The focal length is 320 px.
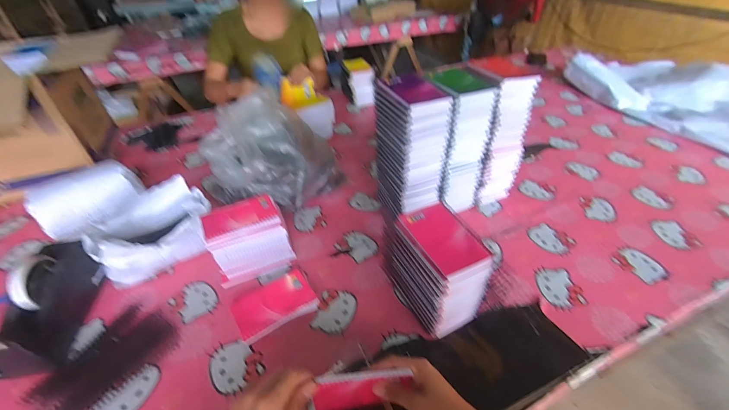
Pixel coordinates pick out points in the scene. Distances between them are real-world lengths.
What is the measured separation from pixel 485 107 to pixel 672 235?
51.9 centimetres

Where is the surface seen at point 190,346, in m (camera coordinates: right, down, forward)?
(-0.285, 0.233, 0.526)

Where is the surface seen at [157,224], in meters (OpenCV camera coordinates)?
(-0.440, 0.042, 0.682)

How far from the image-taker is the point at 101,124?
39.13 inches

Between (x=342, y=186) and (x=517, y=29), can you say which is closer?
(x=342, y=186)

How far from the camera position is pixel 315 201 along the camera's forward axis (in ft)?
2.575

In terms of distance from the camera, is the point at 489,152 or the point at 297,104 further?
the point at 297,104

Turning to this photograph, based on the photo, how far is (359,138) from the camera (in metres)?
1.046

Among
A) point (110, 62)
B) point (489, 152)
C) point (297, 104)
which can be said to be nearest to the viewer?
point (489, 152)

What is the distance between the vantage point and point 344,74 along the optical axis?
122.8 cm

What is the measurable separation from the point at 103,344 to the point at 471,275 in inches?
23.66

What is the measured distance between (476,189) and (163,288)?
0.681m

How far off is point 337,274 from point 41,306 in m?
0.479

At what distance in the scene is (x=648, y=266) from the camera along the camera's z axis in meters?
0.634

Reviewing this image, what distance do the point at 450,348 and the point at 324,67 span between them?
4.022 ft

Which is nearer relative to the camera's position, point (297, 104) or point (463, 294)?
point (463, 294)

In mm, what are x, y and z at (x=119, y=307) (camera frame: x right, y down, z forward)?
(-448, 189, 588)

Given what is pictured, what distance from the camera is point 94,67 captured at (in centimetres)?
182.0

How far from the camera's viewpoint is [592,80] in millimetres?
1180

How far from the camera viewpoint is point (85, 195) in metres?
0.726

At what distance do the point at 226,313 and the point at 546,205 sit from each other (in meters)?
0.731

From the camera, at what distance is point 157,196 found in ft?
2.176

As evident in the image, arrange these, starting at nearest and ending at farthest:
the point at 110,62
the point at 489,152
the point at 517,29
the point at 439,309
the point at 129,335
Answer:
the point at 439,309 < the point at 129,335 < the point at 489,152 < the point at 110,62 < the point at 517,29
